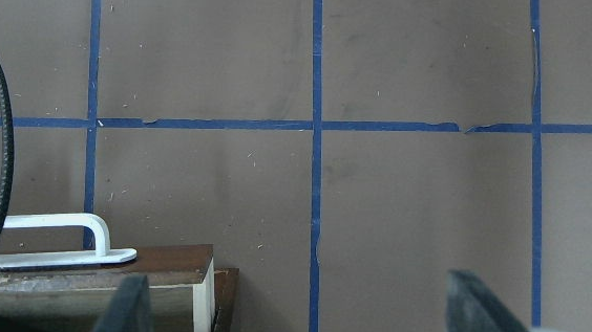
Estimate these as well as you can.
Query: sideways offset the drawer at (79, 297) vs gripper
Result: Probably 14 cm to the left.
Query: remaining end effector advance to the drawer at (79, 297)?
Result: 18 cm from the fingertips.
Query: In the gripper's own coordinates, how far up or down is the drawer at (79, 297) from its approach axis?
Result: Should be 10 cm down.
